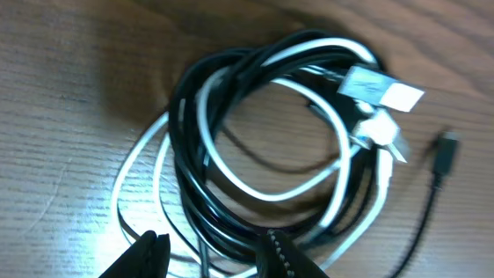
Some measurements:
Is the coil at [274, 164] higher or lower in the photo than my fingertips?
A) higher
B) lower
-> A
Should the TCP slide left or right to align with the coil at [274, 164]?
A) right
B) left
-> A
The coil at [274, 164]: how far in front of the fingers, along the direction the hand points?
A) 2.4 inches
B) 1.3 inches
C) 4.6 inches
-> A
